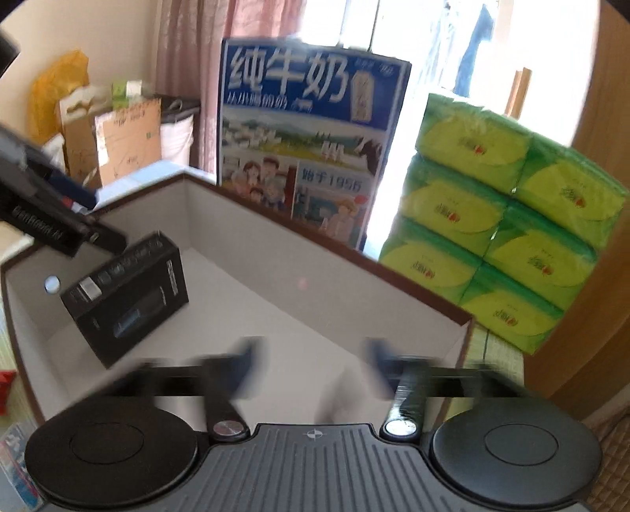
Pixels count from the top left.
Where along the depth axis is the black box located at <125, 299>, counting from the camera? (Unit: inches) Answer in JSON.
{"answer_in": 8.9}

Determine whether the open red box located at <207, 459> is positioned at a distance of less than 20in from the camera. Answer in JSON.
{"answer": null}

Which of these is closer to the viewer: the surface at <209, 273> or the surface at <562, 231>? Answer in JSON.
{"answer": "surface at <562, 231>"}

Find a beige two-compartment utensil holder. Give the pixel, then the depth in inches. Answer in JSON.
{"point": null, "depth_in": null}

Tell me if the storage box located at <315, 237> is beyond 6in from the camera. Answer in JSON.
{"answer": true}

